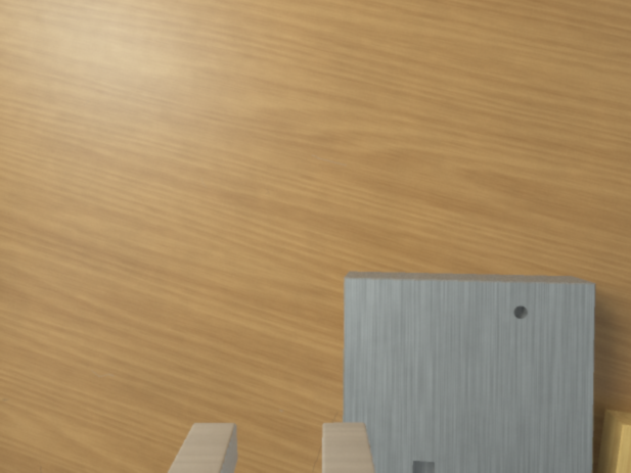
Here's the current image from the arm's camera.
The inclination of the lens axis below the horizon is 81°.
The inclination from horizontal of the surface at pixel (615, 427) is 90°.
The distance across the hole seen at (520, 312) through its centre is 0.2 in.
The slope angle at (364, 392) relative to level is 0°.
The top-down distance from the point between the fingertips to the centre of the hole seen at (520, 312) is 2.8 in.
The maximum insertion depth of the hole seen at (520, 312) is 0.2 in.
